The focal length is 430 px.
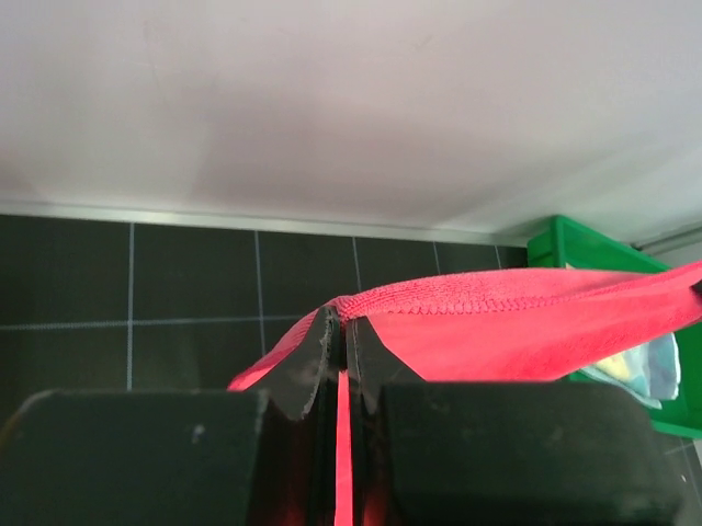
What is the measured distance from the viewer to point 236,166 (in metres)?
0.316

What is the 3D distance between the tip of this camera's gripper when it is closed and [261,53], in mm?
149

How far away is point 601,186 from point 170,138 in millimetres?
436

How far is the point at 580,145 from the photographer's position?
1.202 ft

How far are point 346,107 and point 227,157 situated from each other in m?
0.093

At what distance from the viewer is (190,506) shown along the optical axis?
1.12 inches

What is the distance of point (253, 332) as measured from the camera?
1.225 ft

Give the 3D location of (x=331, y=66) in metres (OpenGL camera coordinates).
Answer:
(-0.011, 0.109, -0.234)

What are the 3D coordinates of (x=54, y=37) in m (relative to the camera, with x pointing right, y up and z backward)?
(-0.133, 0.102, -0.191)

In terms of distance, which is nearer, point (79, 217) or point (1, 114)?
point (1, 114)

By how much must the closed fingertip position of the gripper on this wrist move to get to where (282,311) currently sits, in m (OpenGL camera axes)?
(-0.060, -0.024, -0.243)

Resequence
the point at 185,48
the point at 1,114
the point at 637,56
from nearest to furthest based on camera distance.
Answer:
1. the point at 185,48
2. the point at 1,114
3. the point at 637,56

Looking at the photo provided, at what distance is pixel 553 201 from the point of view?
0.490m

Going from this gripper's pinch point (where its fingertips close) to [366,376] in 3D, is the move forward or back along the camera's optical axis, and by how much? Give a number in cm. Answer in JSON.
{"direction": "back", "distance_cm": 6.4}

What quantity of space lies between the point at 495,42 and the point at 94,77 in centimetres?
21.1

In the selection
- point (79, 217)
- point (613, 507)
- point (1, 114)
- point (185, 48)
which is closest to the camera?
point (613, 507)

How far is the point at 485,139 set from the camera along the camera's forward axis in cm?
33.4

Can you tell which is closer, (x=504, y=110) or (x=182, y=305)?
(x=504, y=110)

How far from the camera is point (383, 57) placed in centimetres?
23.3

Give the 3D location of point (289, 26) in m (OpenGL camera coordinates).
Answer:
(-0.030, 0.114, -0.204)

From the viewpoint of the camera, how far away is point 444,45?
0.231 meters

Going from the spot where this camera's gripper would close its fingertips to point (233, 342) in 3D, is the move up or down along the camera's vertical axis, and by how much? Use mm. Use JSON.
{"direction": "down", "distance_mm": 47}

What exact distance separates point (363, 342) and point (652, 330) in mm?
249

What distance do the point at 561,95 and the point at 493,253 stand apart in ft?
0.933

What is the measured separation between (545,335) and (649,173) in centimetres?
34.8

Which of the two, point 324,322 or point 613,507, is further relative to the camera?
point 324,322

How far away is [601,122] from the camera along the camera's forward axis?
1.092 feet
